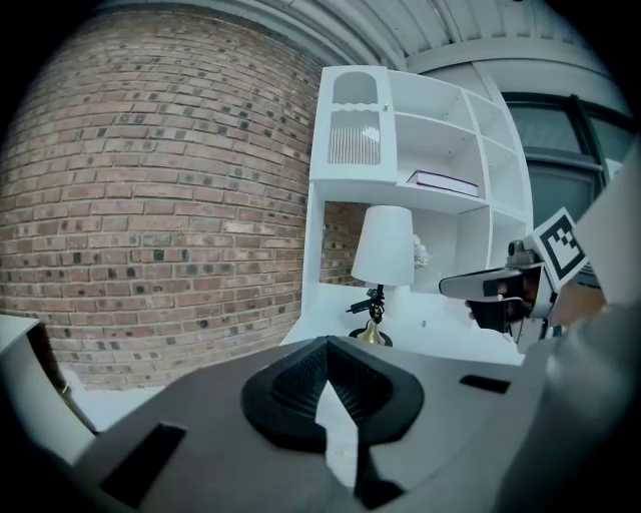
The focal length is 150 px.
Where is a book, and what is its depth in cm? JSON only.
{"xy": [424, 178], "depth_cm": 42.0}
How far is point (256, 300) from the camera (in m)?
0.663
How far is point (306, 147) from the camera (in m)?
0.724
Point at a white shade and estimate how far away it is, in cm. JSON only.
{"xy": [384, 261], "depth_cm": 30.5}
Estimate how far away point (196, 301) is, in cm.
48.7
